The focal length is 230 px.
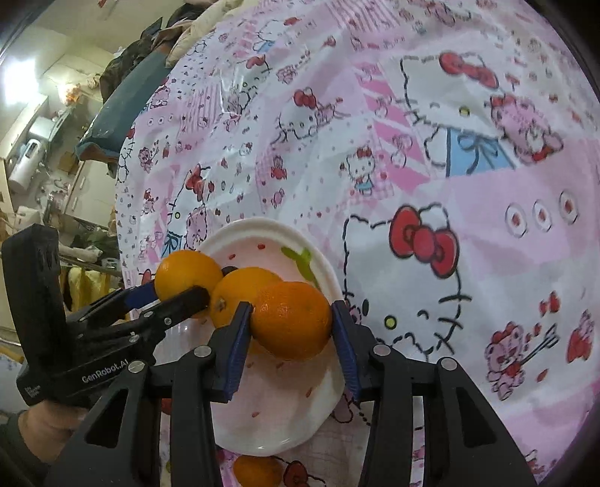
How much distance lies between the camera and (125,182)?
363mm

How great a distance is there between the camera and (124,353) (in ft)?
0.295

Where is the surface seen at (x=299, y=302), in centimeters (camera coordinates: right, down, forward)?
(0.4, 2.4, 10.2)

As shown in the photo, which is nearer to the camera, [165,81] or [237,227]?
[237,227]

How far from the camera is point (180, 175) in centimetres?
31.9

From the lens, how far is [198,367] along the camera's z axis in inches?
2.57

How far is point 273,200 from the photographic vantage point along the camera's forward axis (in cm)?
20.0

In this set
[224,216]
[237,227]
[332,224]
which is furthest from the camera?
[224,216]

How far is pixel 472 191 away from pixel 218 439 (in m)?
0.257

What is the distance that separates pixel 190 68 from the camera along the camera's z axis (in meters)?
0.359

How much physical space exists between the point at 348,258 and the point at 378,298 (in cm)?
3.2

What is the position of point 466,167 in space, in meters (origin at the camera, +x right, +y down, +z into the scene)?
(0.105, -0.049, 0.103)

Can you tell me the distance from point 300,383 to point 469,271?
13.0cm

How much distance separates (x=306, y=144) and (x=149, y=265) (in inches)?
10.40

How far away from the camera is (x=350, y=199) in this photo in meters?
0.149

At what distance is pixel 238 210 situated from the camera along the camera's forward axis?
20.8 cm

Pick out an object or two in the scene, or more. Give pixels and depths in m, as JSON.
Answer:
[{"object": "tangerine", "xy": [291, 318], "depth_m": 0.098}]

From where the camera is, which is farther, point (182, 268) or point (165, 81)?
point (165, 81)
